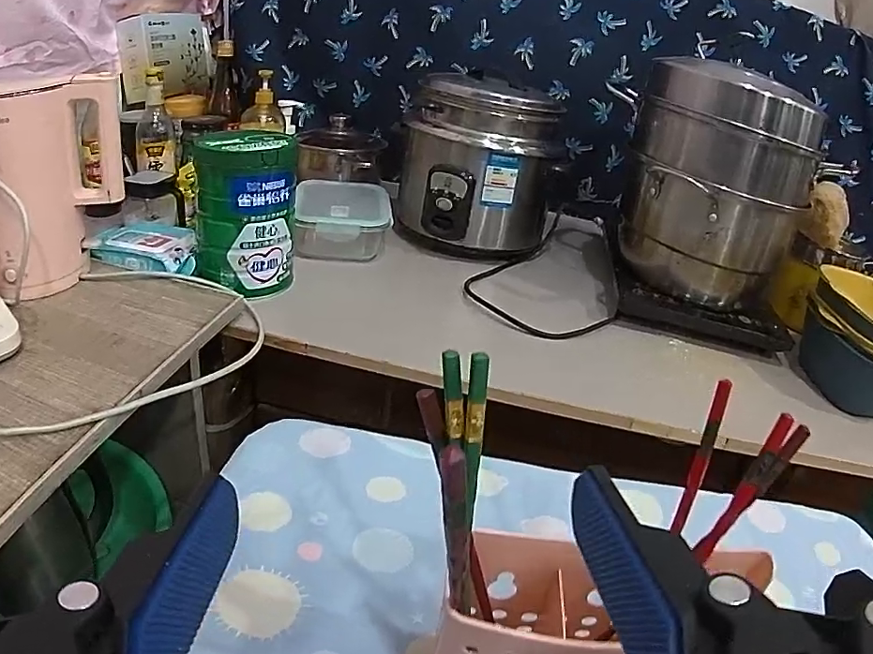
If I push the dark maroon chopstick at pixel column 720, row 393 from its right side, will it move toward the centre or away from the centre of the photo? -> toward the centre
If the lens is focused on the dark maroon chopstick at pixel column 720, row 393, should I tell the photographer to turn the focus nearer or farther to sharpen the steel rice cooker at pixel column 486, row 152? -> farther
In a horizontally mirrored copy of this shot, the steel rice cooker at pixel column 486, row 152 sits on which side of the dark maroon chopstick at pixel column 720, row 393, right or left? -> right
If this were one lens of a stereo pair, which would show the smaller disparity between left and right images: the dark maroon chopstick at pixel column 720, row 393 or the steel rice cooker at pixel column 486, row 152? -> the steel rice cooker
